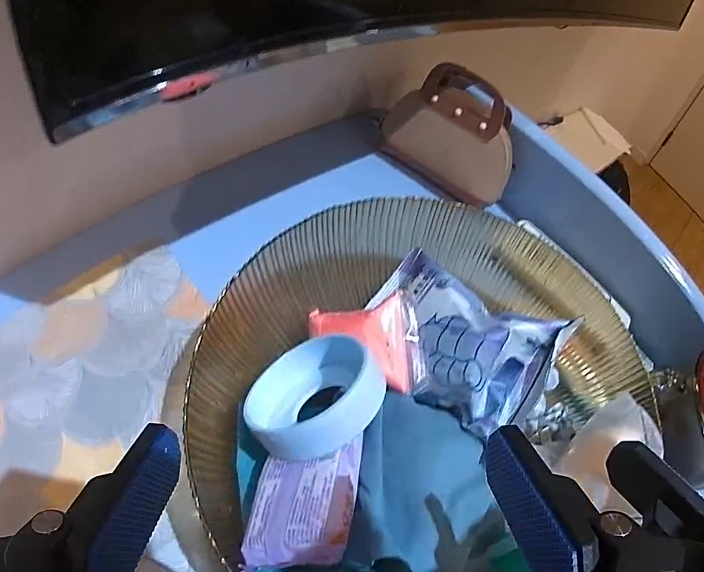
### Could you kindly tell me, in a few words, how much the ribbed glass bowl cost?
The photo can't show that.

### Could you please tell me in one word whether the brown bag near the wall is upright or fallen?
Upright

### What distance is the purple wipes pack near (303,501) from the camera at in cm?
16.3

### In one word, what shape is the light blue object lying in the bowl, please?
Ring

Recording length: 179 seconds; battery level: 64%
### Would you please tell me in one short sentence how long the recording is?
The recording is 179 seconds long.

